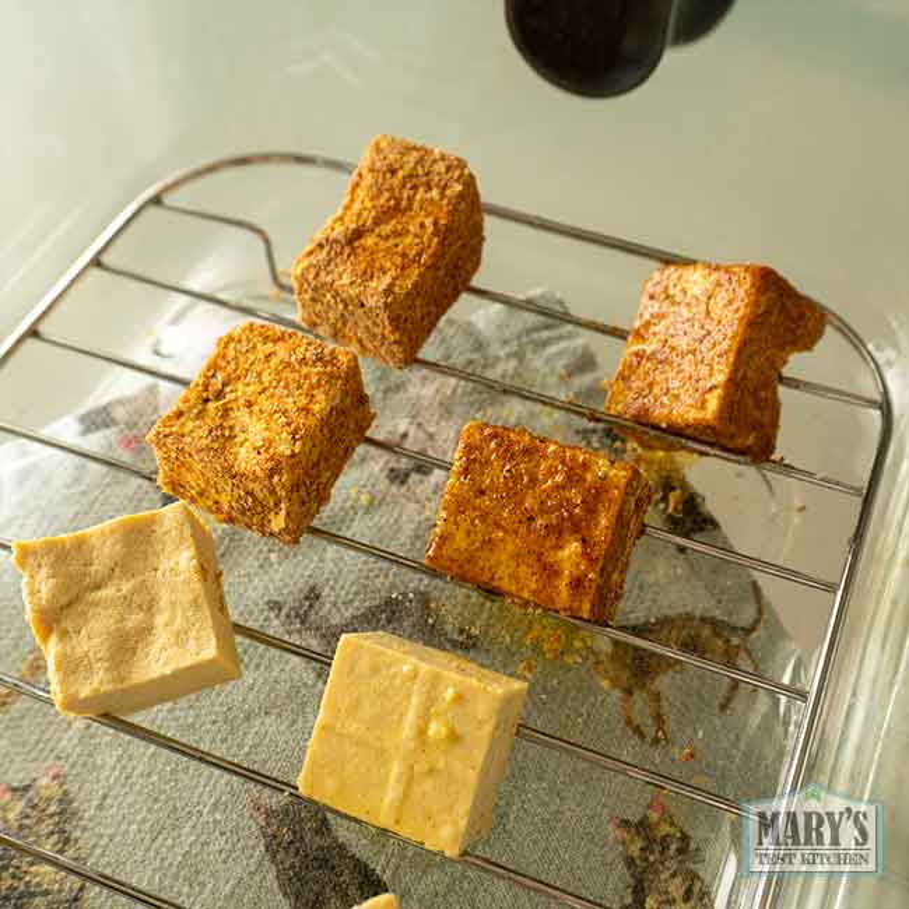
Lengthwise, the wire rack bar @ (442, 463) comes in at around 0.145 m.
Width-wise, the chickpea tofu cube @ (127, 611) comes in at 0.035 m.
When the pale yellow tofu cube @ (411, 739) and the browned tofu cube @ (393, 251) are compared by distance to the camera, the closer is the pale yellow tofu cube.
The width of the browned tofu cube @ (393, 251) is 0.027 m.
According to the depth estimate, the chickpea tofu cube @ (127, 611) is 0.311 m from the camera.
